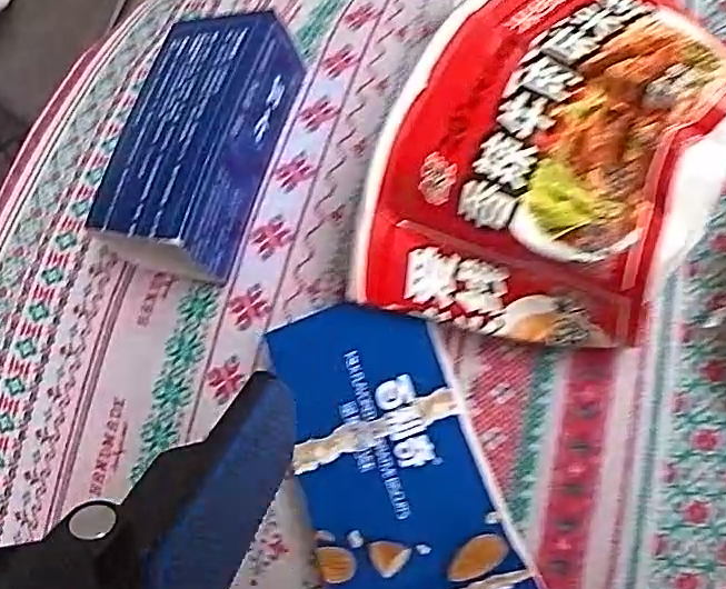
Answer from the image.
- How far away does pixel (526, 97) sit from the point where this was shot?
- 175 millimetres
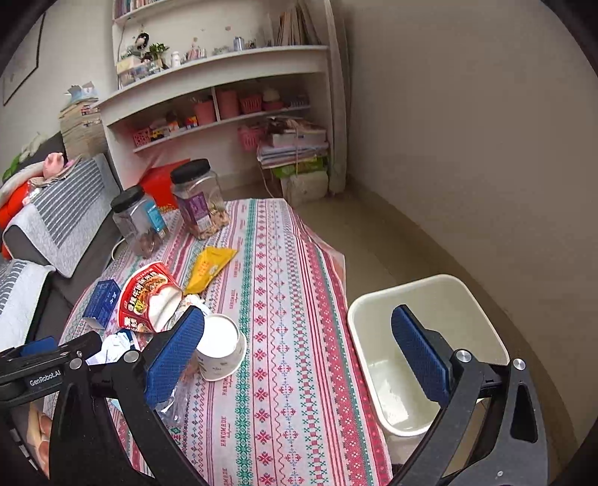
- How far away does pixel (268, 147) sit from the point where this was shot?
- 974 millimetres
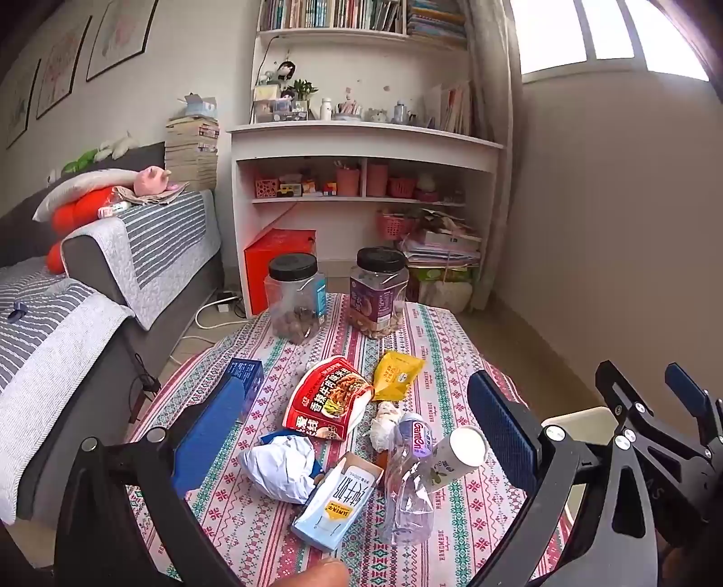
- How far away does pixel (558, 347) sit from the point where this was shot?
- 773 millimetres
